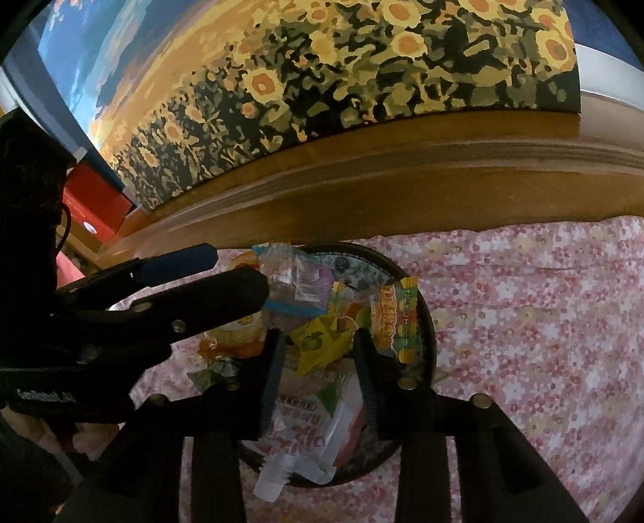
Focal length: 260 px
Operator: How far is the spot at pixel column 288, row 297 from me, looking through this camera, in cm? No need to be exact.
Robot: about 16 centimeters
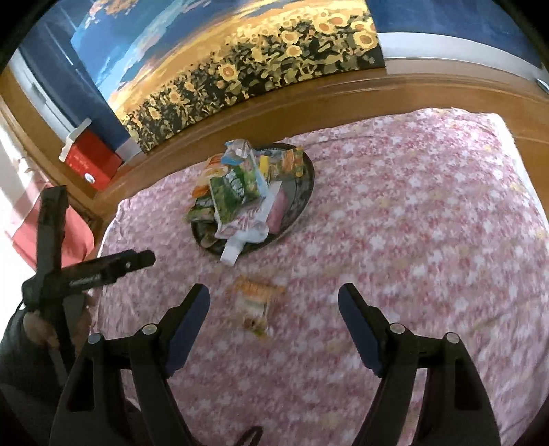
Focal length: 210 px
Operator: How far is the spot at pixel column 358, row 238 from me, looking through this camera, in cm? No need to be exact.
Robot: about 18 centimeters
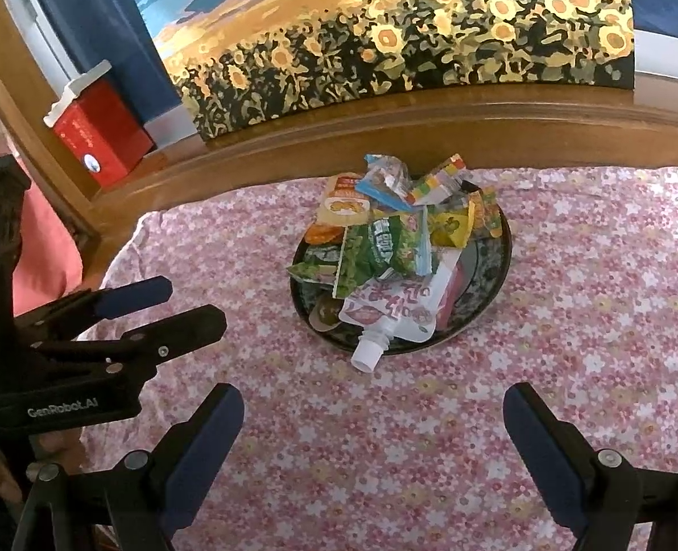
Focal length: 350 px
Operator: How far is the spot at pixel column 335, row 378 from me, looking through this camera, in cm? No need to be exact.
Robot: about 23 centimeters
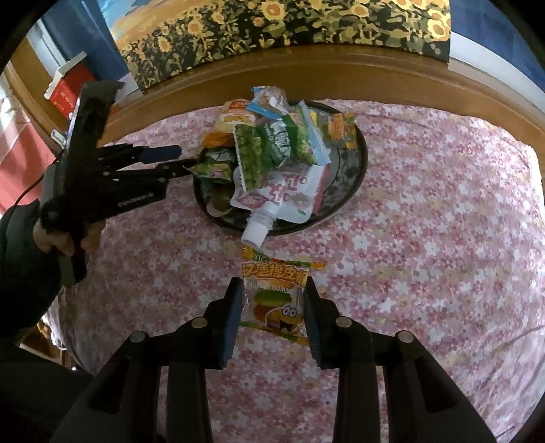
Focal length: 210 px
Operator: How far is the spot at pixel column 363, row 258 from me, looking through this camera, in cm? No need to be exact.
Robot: about 14 centimeters
